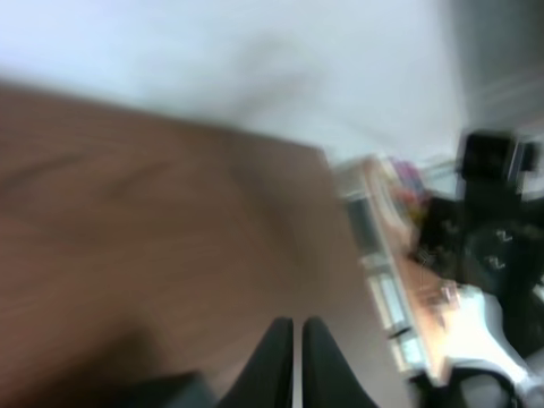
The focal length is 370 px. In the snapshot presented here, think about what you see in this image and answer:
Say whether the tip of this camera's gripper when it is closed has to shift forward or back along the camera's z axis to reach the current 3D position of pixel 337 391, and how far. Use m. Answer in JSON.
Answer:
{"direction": "back", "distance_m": 0.038}

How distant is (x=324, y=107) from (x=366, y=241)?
44.5cm

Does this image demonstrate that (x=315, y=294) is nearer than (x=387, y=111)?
Yes

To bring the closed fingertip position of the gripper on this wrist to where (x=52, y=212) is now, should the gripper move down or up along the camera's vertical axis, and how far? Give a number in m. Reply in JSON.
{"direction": "up", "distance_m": 0.027}

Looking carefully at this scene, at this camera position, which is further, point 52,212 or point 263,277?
point 263,277

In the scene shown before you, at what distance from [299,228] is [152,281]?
0.338 metres

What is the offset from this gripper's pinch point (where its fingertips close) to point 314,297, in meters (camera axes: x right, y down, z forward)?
(0.070, 0.129, 0.542)

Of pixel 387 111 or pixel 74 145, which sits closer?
pixel 74 145

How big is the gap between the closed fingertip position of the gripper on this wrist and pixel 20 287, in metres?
0.271

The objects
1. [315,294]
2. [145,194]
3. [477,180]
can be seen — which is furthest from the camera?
[315,294]

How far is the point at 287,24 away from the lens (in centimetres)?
42.3

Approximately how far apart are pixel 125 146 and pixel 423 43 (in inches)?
17.34

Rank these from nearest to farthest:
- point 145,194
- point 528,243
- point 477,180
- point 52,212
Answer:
point 528,243, point 477,180, point 52,212, point 145,194

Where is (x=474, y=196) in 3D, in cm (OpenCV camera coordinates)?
(16.8, -0.6, 29.3)

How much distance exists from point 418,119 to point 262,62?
0.439 m

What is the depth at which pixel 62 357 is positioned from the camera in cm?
29.3

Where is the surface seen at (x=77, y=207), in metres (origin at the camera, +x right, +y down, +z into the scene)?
(-0.173, 0.004, 0.340)

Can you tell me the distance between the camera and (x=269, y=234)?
0.582 metres

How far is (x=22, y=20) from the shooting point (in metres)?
0.302

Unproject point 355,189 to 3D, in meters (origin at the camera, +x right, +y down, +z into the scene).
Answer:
(0.227, -0.038, 0.988)

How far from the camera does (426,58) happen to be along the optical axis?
568 mm

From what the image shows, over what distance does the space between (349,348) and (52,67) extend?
0.631 meters

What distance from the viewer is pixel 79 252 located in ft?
1.078

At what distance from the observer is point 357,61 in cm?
52.8

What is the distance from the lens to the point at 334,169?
2.984 feet

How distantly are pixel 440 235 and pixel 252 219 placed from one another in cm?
30.0

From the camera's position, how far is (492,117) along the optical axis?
80.2 centimetres
